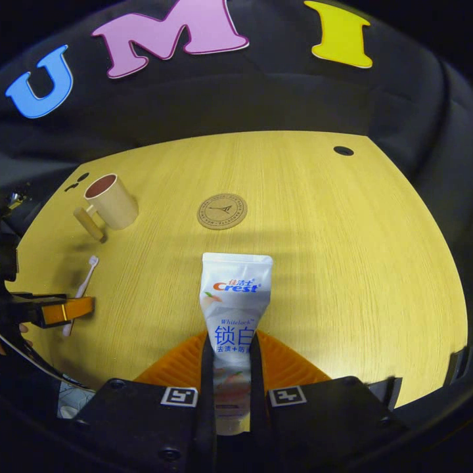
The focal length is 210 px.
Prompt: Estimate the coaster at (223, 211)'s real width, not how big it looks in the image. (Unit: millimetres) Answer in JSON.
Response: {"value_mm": 92}

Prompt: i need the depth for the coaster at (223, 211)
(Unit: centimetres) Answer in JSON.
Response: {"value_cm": 38.2}

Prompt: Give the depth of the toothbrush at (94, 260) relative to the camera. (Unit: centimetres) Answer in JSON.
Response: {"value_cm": 35.1}

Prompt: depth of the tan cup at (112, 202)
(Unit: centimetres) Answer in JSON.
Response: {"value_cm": 34.9}

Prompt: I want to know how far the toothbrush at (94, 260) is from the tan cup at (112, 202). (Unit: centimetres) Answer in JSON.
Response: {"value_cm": 13.0}

